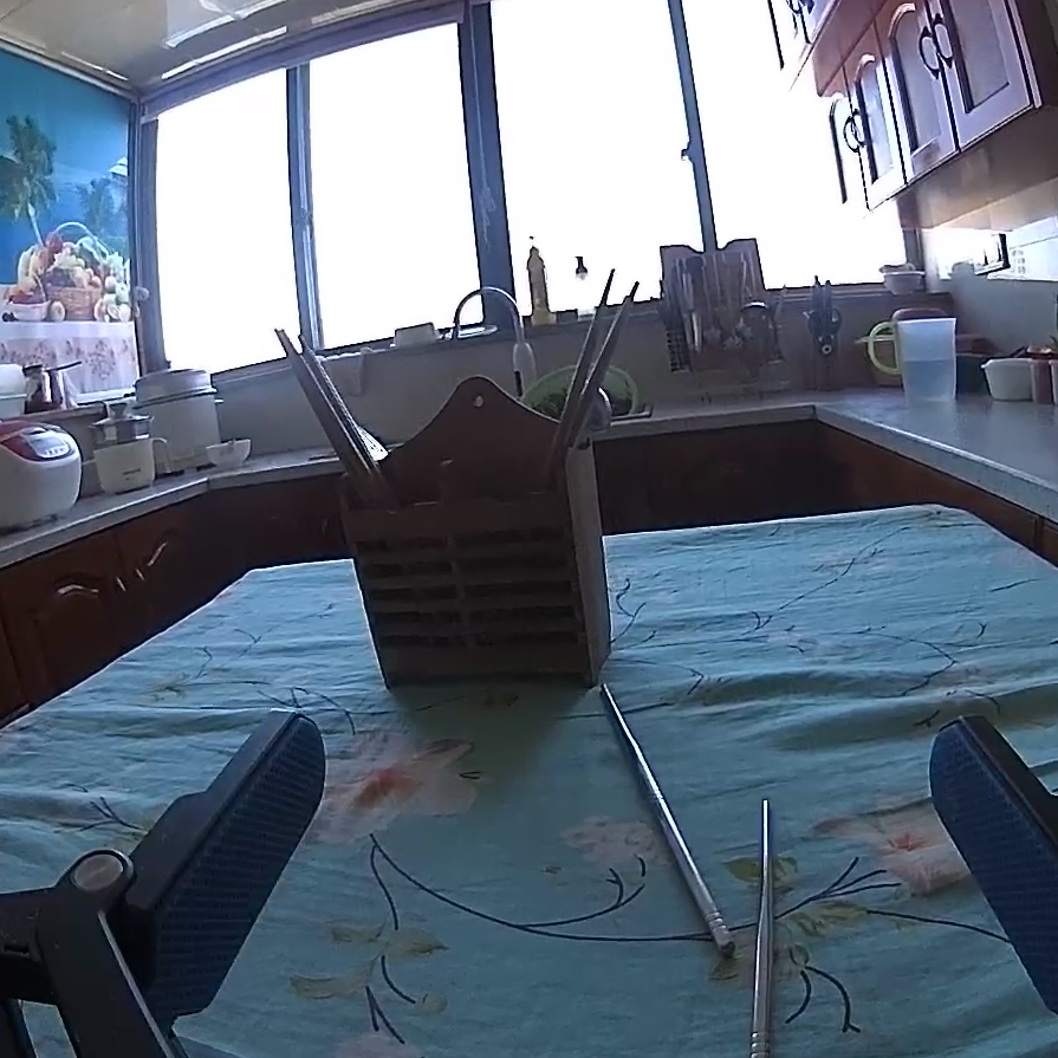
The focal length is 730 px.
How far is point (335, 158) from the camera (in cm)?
212.4
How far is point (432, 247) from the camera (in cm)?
216.9
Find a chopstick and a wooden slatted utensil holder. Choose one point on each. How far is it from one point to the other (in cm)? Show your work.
Chopstick: pixel (669, 828), depth ~ 26.9 cm
Wooden slatted utensil holder: pixel (486, 577), depth ~ 41.9 cm
Difference in the image plane ~ 13.0 cm
Depth difference = 41.9 - 26.9 = 15.0 cm
Straight-line distance = sqrt(difference in the image plane**2 + depth difference**2) = sqrt(13.0**2 + 15.0**2) = 19.8 cm
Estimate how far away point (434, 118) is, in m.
2.087
